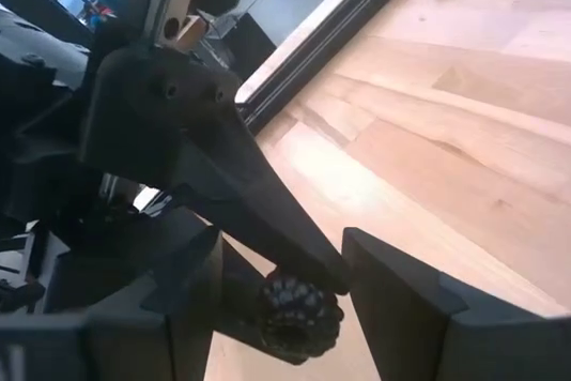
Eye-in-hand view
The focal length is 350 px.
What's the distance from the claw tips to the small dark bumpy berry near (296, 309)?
1.0 inches.
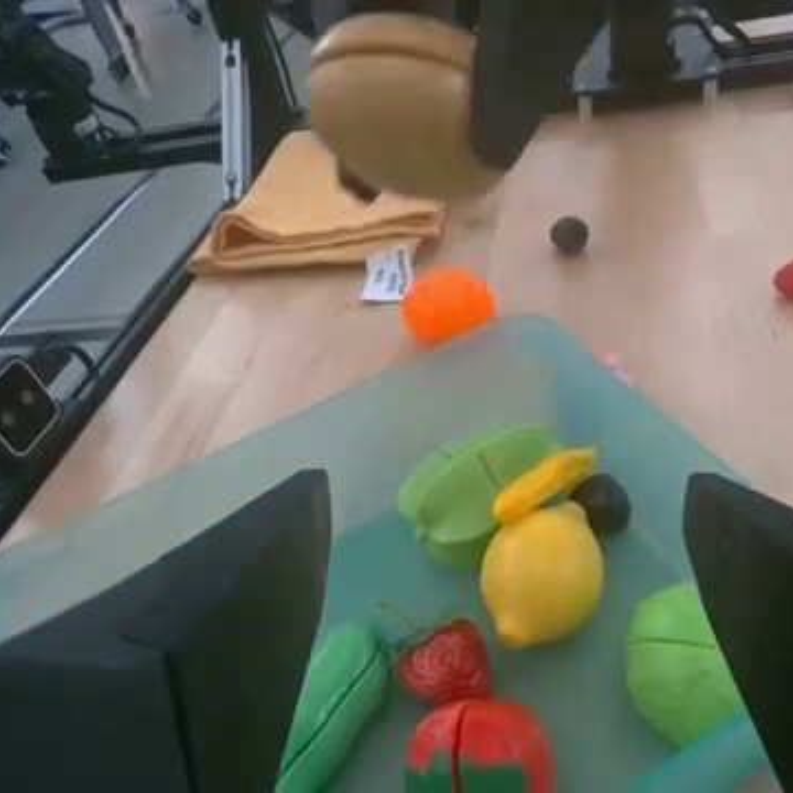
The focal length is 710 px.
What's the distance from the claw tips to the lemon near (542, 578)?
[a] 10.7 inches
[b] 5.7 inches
b
